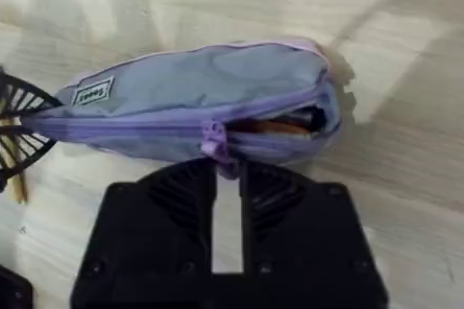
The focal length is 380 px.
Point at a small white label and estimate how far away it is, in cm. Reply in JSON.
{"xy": [95, 92], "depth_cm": 26.8}
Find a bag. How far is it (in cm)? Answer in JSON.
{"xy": [232, 101], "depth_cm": 21.0}
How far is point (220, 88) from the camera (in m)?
0.220
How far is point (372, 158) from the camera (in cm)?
26.2
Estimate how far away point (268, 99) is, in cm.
20.9
